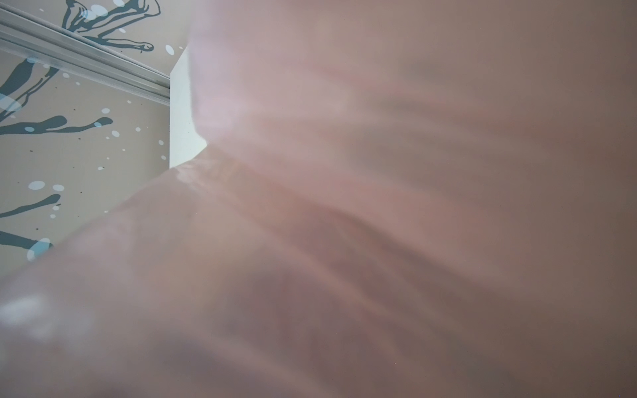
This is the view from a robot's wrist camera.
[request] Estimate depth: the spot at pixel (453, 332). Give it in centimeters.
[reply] 10.0 centimeters
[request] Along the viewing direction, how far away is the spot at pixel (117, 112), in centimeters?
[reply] 41.0 centimeters
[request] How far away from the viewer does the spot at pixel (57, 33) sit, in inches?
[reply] 13.6 inches
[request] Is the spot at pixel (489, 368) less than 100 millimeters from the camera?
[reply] yes
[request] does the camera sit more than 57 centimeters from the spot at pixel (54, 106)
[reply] no
